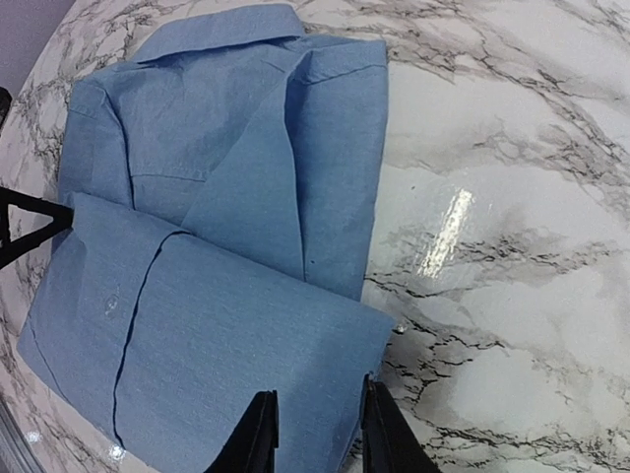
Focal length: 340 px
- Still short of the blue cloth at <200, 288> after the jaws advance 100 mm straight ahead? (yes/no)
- no
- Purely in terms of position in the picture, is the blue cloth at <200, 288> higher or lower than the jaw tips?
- In the picture, the blue cloth at <200, 288> appears higher than the jaw tips.
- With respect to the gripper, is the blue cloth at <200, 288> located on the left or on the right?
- I'd say left.
